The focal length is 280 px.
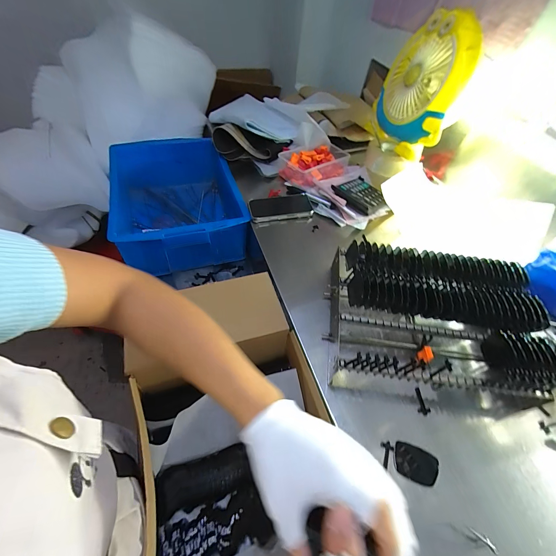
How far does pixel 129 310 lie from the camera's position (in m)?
0.276

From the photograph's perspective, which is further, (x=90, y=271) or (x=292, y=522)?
(x=90, y=271)

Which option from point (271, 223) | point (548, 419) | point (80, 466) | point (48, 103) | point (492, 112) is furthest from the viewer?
point (48, 103)

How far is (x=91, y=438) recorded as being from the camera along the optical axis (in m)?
0.194

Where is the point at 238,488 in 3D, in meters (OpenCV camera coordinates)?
(-0.060, 0.321, 0.433)

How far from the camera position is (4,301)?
0.192m

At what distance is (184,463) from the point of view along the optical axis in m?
0.450

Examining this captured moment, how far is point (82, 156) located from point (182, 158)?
0.298 metres

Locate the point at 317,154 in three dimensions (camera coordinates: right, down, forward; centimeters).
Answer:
(10.9, -33.9, 77.5)

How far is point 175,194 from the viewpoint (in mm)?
882

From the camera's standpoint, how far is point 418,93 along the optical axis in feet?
2.311

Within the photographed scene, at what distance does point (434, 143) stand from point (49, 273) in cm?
76.8

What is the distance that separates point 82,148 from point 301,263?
752 millimetres

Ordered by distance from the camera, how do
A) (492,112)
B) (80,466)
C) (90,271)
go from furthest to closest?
(492,112)
(90,271)
(80,466)

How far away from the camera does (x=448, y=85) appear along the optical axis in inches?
23.74

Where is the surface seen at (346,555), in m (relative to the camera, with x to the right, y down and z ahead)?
(0.044, 0.177, 0.181)

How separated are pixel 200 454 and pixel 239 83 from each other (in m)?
1.447

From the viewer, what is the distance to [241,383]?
0.262m

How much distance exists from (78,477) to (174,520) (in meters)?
0.315

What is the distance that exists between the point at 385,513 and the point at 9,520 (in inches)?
8.46

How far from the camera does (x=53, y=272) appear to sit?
22.4cm

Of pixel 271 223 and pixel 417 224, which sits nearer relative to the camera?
pixel 271 223
